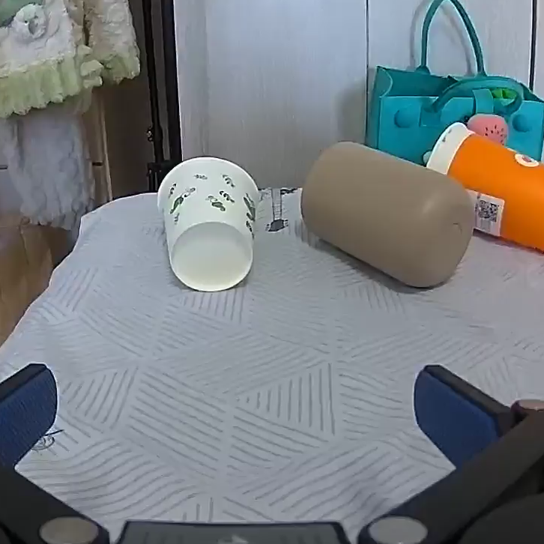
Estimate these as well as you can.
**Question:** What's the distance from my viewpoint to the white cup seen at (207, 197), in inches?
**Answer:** 14.2 in

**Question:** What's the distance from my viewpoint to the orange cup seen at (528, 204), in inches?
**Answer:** 14.8 in

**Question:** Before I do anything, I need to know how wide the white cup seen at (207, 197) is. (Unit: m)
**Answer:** 0.058 m

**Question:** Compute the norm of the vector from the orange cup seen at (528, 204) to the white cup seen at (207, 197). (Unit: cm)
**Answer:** 23.8 cm

